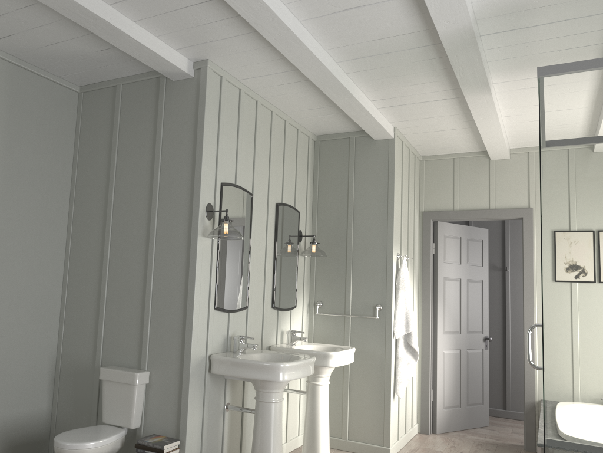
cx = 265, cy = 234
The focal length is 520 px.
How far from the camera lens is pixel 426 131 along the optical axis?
15.2ft

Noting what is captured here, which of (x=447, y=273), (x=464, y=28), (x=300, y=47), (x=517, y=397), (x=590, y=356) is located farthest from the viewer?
(x=517, y=397)

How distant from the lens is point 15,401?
3.42m

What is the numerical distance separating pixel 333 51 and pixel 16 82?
82.3 inches

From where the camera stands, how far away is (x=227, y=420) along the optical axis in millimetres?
3482

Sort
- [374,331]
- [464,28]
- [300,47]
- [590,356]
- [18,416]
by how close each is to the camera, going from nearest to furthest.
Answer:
1. [590,356]
2. [464,28]
3. [300,47]
4. [18,416]
5. [374,331]

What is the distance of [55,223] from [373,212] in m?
2.59

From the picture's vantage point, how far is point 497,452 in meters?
4.58

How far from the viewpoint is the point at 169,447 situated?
300cm

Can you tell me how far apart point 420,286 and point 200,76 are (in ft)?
10.4

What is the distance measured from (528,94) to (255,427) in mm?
2959

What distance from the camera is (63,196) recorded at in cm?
378

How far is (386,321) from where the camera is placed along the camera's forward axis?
172 inches

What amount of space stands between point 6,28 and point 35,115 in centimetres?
66

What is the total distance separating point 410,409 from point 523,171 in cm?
249

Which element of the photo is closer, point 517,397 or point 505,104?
point 505,104

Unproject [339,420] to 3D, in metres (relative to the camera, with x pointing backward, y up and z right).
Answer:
(-4.48, -1.59, 0.64)

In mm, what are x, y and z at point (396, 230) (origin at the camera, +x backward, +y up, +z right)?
(-4542, 33, 1143)

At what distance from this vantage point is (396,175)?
459cm

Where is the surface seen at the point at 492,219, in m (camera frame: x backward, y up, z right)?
(-5.04, 0.15, 2.20)

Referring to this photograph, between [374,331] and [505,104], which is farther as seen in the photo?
[374,331]

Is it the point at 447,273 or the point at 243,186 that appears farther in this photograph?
the point at 447,273

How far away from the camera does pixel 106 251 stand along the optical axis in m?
3.59
